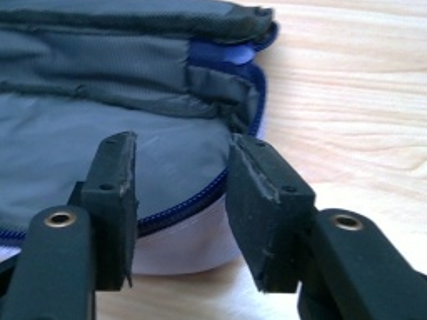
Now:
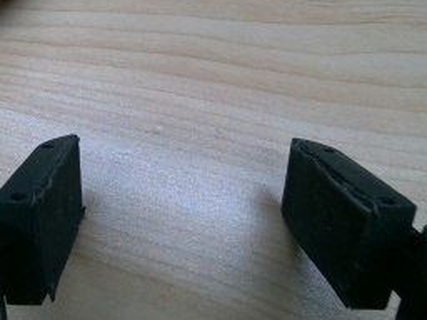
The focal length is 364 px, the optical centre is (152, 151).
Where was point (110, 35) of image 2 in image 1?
hidden
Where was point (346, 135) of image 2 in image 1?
out of view
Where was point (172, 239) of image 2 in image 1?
out of view
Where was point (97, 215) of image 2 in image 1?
out of view
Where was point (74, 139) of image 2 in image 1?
on the gripper
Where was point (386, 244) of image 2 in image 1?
on the gripper
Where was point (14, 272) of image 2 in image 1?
on the gripper
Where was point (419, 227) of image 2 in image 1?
on the gripper
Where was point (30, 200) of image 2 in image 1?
on the gripper
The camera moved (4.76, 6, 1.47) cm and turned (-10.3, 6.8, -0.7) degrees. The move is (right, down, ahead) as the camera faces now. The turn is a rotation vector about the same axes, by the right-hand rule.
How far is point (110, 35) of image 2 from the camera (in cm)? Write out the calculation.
Same point in image 1: hidden, so can't triangulate
Depth by eye ~ 14.2 cm
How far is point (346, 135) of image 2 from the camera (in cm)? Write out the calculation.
Same point in image 1: out of view, so can't triangulate
Depth by eye ~ 12.0 cm
